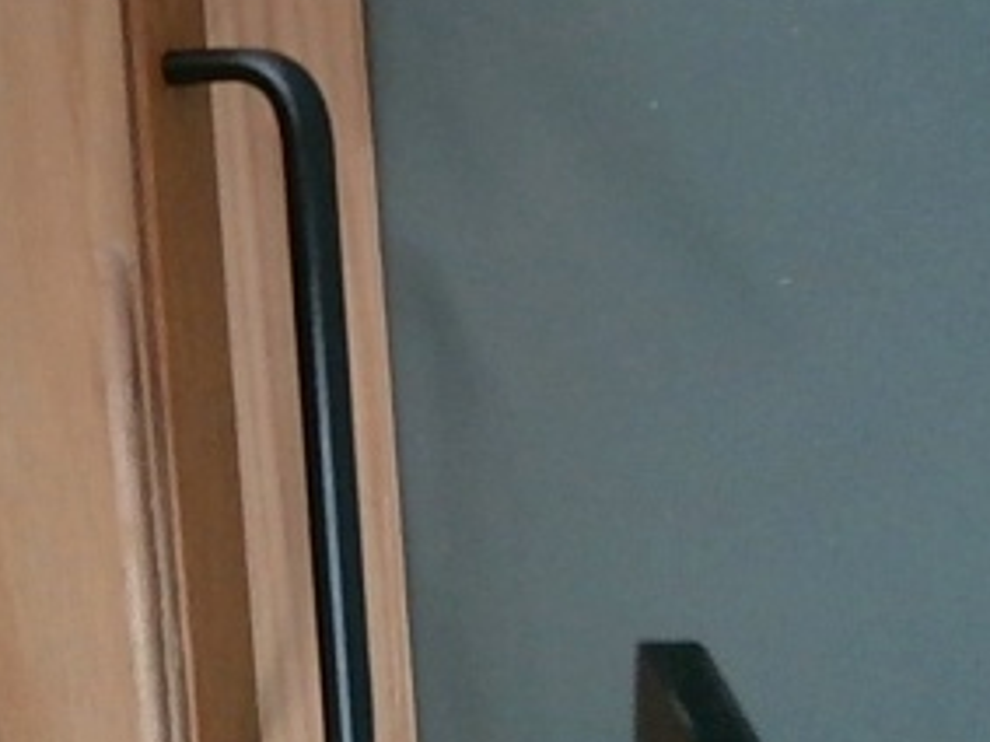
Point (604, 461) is 0.0 cm above the table.
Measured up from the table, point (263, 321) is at 10.2 cm.
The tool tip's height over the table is 25.2 cm.
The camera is 38.4 cm above the table.
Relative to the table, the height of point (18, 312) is 19.4 cm.
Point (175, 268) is 14.0 cm above the table.
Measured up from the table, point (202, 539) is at 14.0 cm.
